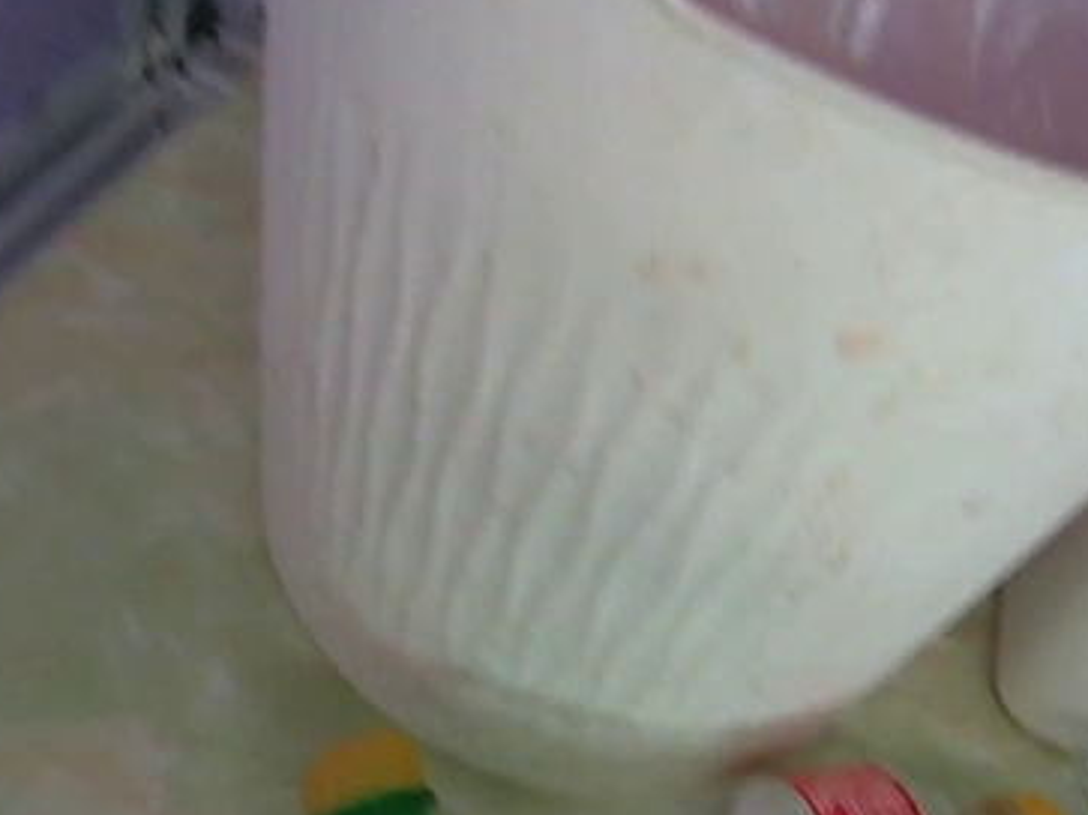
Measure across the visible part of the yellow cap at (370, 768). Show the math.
Physical size ≈ 2.9 cm
Edge pixels: (301, 792), (417, 753)
Size in pixels = √((417 - 301)² + (792 - 753)²) = 122 px
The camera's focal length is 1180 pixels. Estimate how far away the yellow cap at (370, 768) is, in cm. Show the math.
Distance = focal length · physical size / size in pixels = 1180 · 2.9 / 122 = 28.0 cm
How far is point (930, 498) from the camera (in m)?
0.23
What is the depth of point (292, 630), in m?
0.35
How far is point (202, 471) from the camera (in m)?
0.37
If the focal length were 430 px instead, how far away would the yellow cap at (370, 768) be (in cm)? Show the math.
Distance = focal length · physical size / size in pixels = 430 · 2.9 / 122 = 10.2 cm
